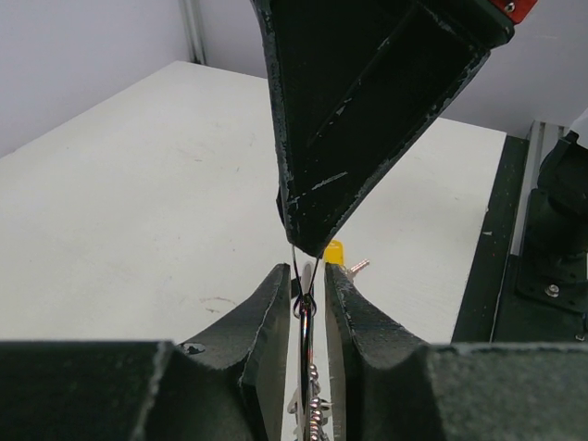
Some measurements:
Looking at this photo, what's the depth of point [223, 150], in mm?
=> 639 millimetres
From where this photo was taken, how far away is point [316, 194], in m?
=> 0.131 metres
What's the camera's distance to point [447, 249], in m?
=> 0.473 metres
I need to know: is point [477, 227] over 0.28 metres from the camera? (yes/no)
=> yes
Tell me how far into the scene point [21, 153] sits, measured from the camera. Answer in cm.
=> 64.9 centimetres
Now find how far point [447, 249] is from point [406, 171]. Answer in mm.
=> 155 millimetres
